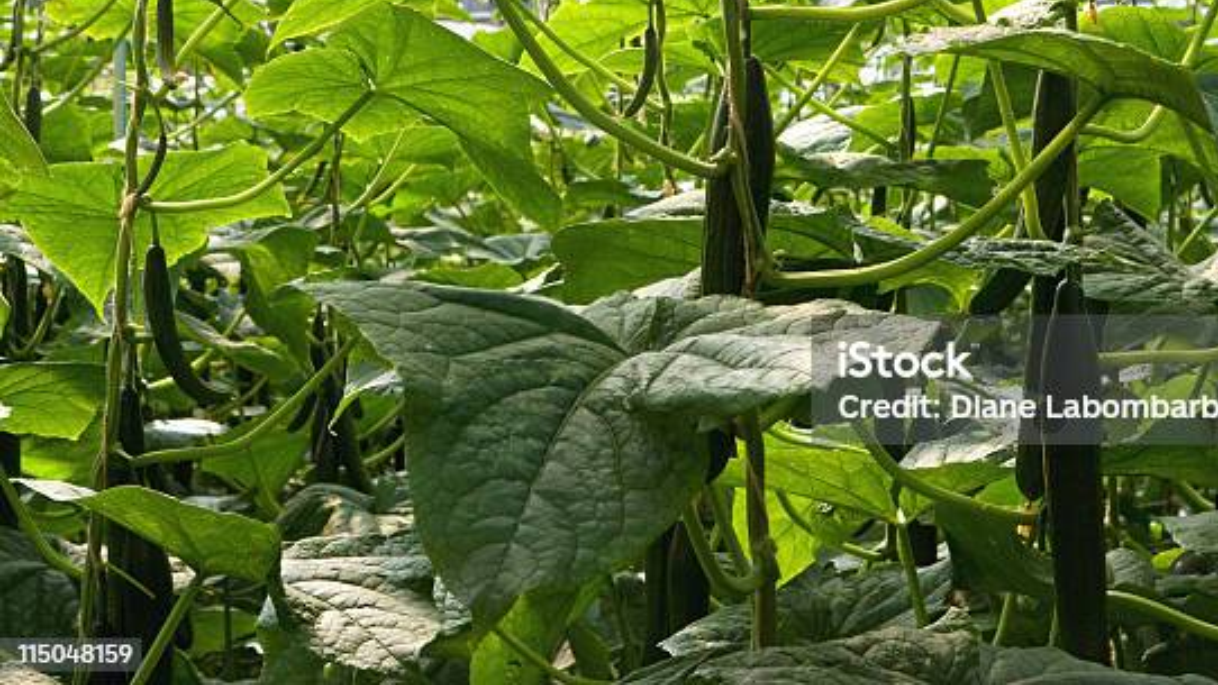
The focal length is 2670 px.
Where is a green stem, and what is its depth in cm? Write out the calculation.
Location: (944, 239)
Endpoints: (778, 286), (1097, 108)
Apparent size = sqrt((1097 - 778)^2 + (286 - 108)^2) = 365 px
Real size: about 24.6 cm
Depth = focal length * real size / apparent size = 2670 * 24.6 / 365 = 180.0 cm
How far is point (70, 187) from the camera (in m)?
2.435
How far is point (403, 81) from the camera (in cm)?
236.6
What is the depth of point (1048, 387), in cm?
178.5
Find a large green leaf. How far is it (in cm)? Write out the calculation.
Location: (574, 418)
Endpoints: (407, 459), (933, 324)
Apparent size = sqrt((933 - 407)^2 + (459 - 324)^2) = 543 px
Real size: about 31.9 cm
Depth = focal length * real size / apparent size = 2670 * 31.9 / 543 = 156.9 cm
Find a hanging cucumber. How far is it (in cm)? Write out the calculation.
Location: (1043, 284)
Endpoints: (1030, 499), (1057, 77)
Apparent size = sqrt((1057 - 1030)^2 + (499 - 77)^2) = 423 px
Real size: about 30.0 cm
Depth = focal length * real size / apparent size = 2670 * 30.0 / 423 = 189.4 cm
